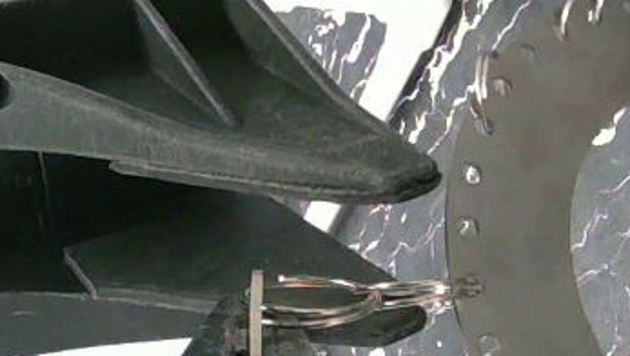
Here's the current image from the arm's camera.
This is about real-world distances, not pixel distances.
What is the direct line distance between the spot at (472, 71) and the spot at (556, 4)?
3 inches
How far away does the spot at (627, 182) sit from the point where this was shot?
15 inches
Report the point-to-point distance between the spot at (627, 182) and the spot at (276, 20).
11 inches
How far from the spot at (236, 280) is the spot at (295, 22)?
27 inches
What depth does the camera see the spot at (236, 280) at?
6 inches
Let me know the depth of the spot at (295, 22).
33 inches
